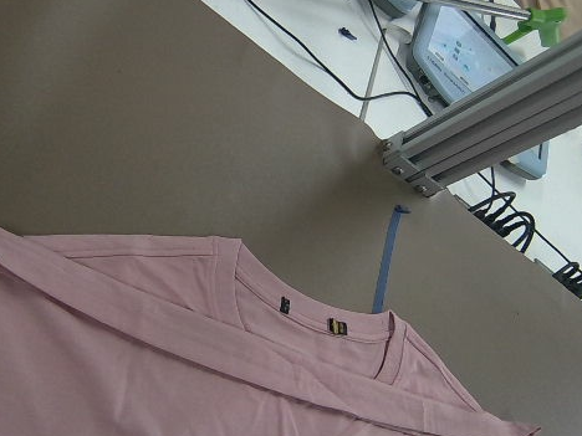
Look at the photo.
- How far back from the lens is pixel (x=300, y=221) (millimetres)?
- Close to 476 mm.
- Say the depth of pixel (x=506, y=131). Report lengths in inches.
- About 19.4 in.
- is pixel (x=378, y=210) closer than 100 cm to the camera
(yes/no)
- yes
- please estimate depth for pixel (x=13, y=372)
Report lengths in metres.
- Approximately 0.306 m.
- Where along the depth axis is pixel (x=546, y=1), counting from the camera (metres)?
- 1.299 m.
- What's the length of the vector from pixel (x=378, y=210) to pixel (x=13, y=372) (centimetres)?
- Close to 34.3 cm.
